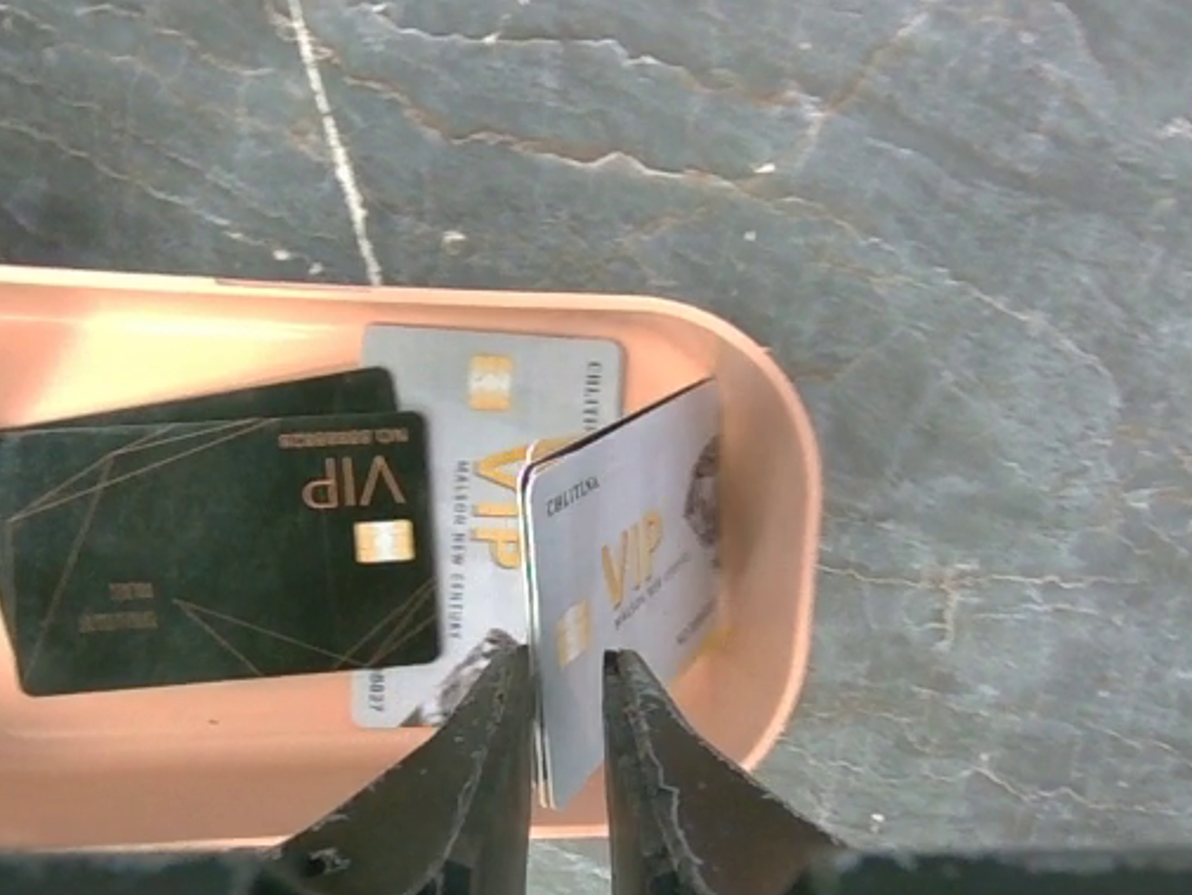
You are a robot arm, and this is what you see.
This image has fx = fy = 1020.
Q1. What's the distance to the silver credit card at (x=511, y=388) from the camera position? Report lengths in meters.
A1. 0.208 meters.

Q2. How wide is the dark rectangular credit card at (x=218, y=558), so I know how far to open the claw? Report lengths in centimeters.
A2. 5.2 centimeters.

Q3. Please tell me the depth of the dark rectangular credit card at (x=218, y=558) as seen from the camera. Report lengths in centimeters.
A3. 20.6 centimeters.

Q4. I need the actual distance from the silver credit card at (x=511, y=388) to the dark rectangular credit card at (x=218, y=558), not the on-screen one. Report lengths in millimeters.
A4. 68 millimeters.

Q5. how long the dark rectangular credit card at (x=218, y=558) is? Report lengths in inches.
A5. 3.3 inches.

